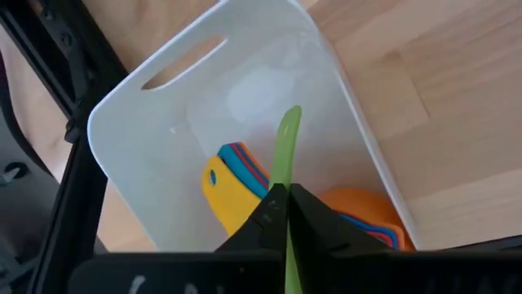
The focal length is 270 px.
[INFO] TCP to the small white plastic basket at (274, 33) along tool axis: 94 mm
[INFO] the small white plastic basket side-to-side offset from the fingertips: left: 3 mm
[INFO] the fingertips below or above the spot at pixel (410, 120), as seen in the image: below
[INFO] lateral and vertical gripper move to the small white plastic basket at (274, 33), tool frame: left: 3 mm, up: 68 mm
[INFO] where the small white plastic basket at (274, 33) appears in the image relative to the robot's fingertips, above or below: above
